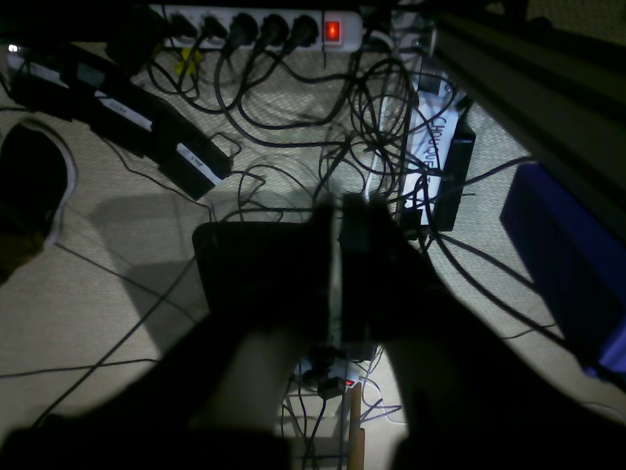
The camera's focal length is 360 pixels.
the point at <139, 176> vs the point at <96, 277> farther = point at <96, 277>
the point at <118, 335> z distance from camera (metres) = 1.053
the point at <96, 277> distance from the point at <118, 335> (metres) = 0.207
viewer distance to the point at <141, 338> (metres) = 1.056
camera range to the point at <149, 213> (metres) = 0.834
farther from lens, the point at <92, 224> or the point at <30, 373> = point at <30, 373>
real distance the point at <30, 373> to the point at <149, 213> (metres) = 0.767
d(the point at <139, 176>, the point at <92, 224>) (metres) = 0.190
